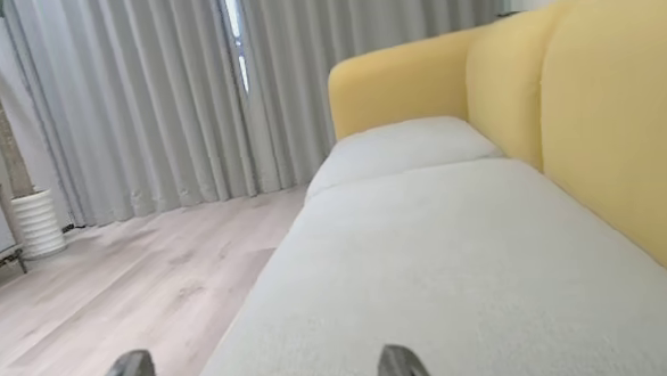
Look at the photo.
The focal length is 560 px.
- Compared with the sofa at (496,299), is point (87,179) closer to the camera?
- No.
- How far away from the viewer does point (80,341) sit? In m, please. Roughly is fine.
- ~1.69 metres.
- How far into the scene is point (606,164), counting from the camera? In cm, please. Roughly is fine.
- ~101 centimetres.
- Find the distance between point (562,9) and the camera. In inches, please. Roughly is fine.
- ~58 inches.
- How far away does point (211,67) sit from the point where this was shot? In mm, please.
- ~3606 millimetres.
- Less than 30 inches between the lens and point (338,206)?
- No.
